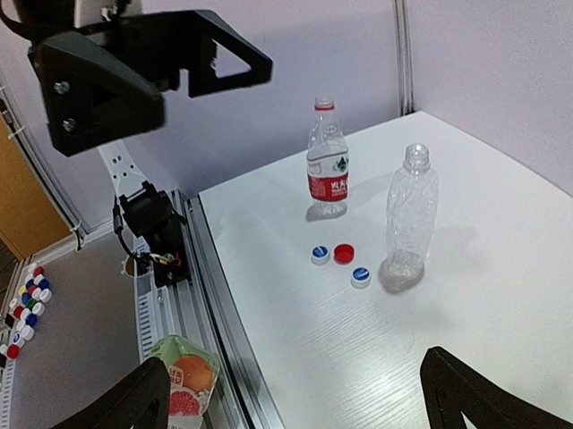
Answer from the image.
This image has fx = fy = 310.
The physical width of the red-labelled bottle at <327, 165> comes out to 0.07 metres.
Going straight from the red-labelled bottle at <327, 165> to the slim ribbed bottle at <410, 214> covers 0.19 metres.
Between the red-labelled bottle at <327, 165> and the slim ribbed bottle at <410, 214>, the one lying at greater depth is the red-labelled bottle.
